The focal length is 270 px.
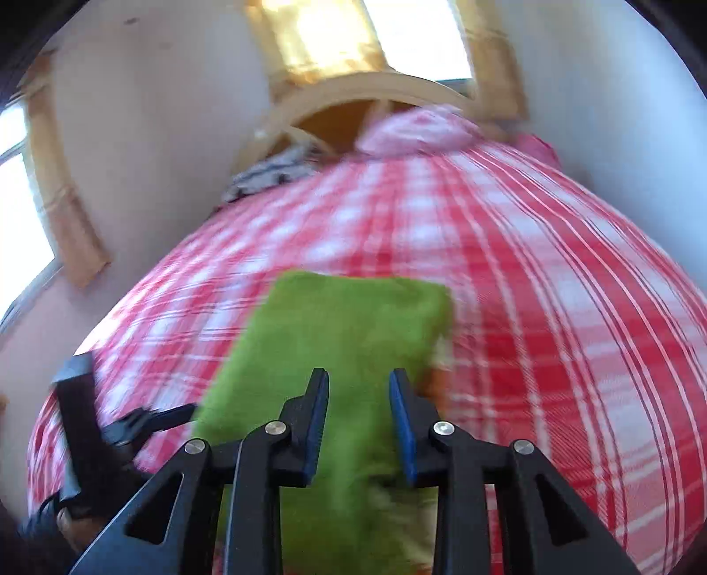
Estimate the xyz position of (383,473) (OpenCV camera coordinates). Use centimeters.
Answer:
(1.7, 10.4, 14.3)

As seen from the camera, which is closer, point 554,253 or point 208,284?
point 554,253

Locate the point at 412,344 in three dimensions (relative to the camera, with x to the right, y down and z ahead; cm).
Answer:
(4.3, 3.2, 20.8)

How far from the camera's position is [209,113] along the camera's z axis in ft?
4.616

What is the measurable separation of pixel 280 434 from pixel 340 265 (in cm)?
33.1

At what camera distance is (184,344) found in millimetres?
356

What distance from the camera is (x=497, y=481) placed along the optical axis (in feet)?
0.208

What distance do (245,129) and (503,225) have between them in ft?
6.091

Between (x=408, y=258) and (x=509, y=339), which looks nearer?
(x=509, y=339)

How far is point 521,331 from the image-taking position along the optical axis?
21.6cm

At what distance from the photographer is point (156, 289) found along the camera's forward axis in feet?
2.009

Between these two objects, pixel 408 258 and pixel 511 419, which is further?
pixel 408 258

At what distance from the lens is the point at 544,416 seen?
0.149m

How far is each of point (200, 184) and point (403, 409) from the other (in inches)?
92.92

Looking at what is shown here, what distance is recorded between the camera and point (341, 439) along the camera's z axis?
0.526 feet

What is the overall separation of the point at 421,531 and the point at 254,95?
2065mm

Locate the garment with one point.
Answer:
(354, 327)

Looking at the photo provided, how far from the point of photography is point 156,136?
1.427 m
